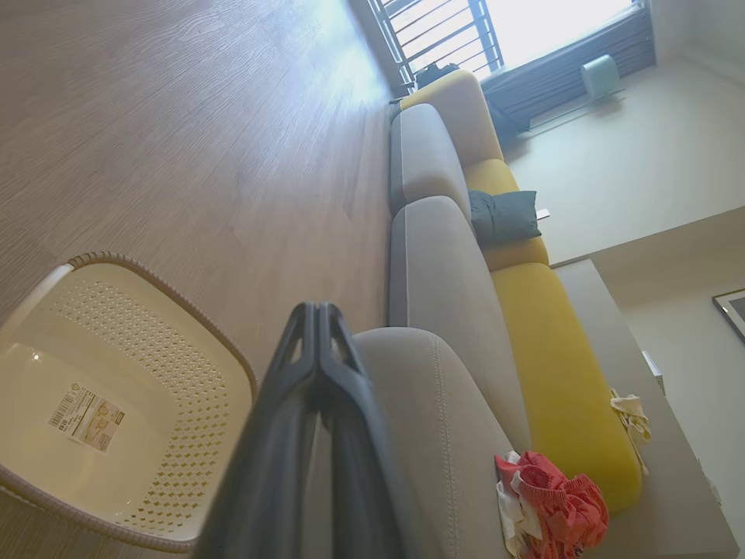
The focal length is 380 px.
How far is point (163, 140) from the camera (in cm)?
72.4
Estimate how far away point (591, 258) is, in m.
2.082
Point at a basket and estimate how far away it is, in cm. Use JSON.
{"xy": [96, 410], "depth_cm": 46.0}
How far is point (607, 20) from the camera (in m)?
2.760
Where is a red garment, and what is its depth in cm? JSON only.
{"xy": [565, 499], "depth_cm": 54.4}
